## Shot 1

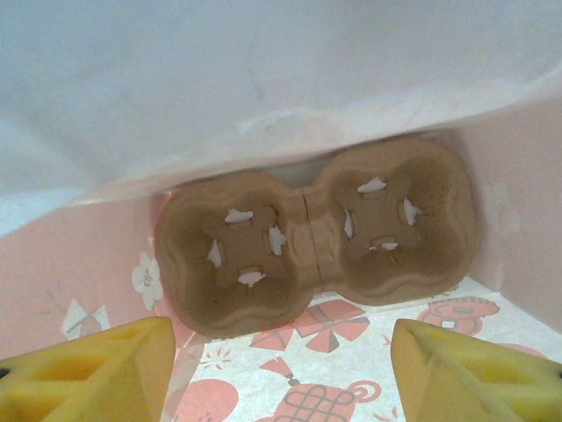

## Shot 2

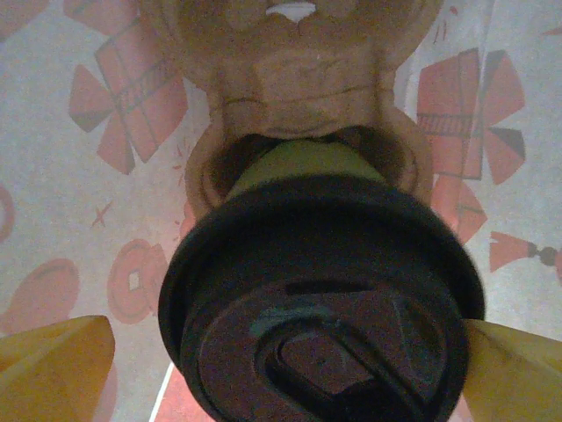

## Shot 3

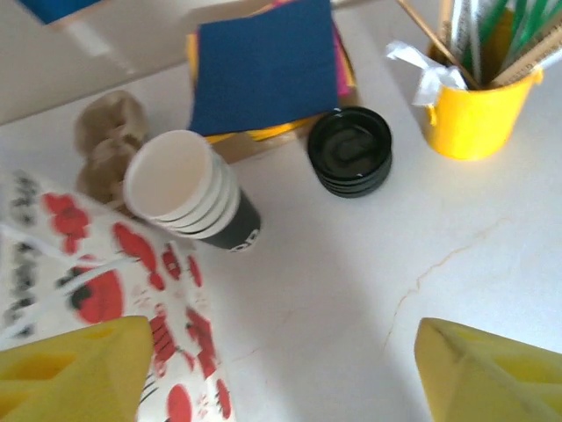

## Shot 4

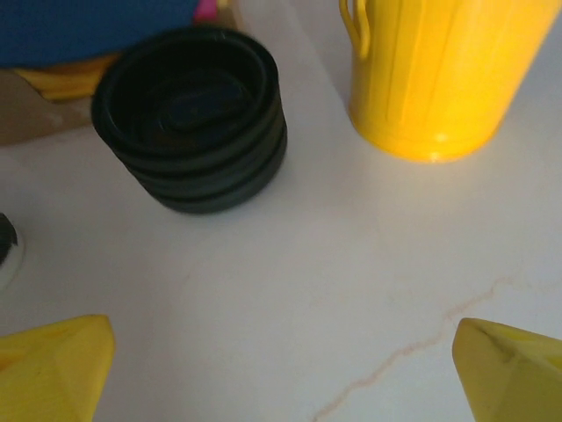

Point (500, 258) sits 16.2 cm from the camera.
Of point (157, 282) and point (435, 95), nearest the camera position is point (435, 95).
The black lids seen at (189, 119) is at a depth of 17.5 cm.
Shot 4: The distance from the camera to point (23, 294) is 19.2 cm.
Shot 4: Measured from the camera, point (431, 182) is 18.9 cm away.
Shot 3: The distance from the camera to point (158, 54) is 62.2 cm.
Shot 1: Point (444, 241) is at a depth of 24.0 cm.
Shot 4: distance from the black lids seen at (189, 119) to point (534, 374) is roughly 16.4 cm
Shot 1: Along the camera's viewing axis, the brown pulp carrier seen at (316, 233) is 23.0 cm out.
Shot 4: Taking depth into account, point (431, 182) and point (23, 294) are 23.6 cm apart.
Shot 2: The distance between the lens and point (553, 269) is 21.4 cm.
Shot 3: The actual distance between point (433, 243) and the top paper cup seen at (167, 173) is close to 27.4 cm.
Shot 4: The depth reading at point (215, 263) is 18.3 cm.
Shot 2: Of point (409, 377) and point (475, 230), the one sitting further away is point (475, 230).
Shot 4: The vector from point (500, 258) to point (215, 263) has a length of 14.0 cm.
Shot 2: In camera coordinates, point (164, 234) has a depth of 21.7 cm.
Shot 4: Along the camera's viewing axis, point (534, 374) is 6.6 cm out.
